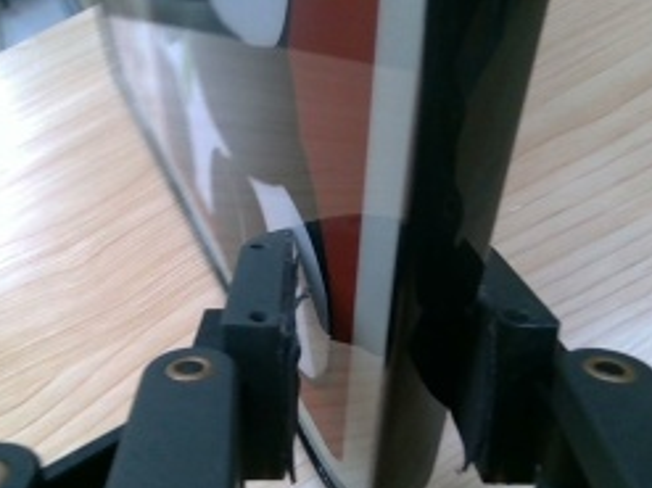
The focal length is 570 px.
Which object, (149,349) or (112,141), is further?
(112,141)

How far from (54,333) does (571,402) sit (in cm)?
17.4

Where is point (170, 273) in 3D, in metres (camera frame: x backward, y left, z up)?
(-0.195, 0.054, -0.010)

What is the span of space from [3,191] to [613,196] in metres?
0.259

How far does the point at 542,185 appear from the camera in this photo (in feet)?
0.585

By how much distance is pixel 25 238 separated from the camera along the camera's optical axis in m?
0.235

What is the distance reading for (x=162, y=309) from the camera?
0.604ft

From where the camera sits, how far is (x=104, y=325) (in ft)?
0.610

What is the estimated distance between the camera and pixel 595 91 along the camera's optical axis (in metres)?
0.203

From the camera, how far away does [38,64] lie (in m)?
0.376

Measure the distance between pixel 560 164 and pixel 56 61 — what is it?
32.7 cm

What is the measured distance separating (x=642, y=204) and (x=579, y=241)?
0.022 metres

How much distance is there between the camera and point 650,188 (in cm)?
16.6

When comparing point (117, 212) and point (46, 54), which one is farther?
point (46, 54)

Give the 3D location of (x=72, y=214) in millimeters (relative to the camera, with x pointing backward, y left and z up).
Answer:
(-238, 107, 12)

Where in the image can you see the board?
[381, 154]

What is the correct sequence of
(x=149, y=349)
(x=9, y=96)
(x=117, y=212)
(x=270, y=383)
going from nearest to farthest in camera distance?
(x=270, y=383) < (x=149, y=349) < (x=117, y=212) < (x=9, y=96)

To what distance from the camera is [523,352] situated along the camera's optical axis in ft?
0.245
